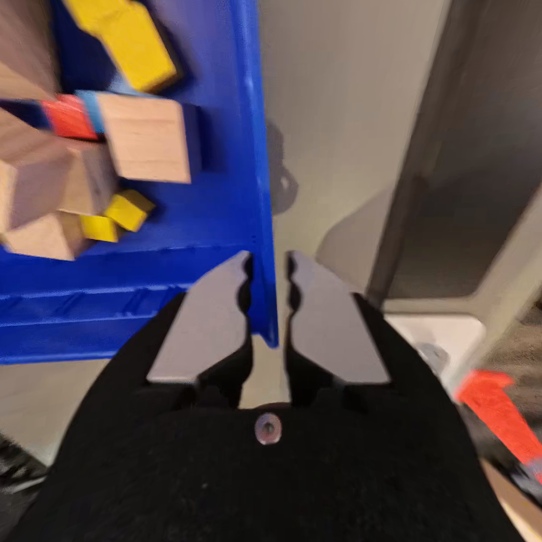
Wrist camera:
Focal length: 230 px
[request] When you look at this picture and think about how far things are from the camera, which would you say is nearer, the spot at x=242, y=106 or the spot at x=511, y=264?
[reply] spot at x=242, y=106
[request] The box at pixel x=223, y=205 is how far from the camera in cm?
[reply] 18.1
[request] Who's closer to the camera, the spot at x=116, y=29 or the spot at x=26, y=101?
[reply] spot at x=116, y=29
